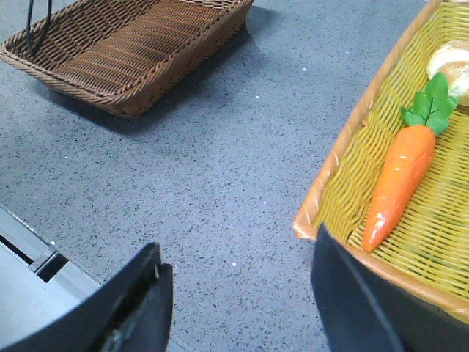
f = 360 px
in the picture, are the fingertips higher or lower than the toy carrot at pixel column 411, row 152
In the picture, the fingertips appear lower than the toy carrot at pixel column 411, row 152.
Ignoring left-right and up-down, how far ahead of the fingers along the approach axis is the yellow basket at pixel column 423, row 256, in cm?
Estimated 16.3 cm.
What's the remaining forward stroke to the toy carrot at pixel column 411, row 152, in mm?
About 222 mm.
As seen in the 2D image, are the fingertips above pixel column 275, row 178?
No.
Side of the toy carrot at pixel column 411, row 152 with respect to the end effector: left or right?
The toy carrot at pixel column 411, row 152? right.
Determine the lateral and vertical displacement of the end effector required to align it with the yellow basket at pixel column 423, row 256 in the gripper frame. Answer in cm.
The gripper should go 15.6 cm right and 10.6 cm down.
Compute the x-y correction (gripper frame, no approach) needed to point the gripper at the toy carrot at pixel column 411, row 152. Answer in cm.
To line the gripper up with the toy carrot at pixel column 411, row 152 in its own frame, it should move 16.1 cm right and 3.3 cm down.
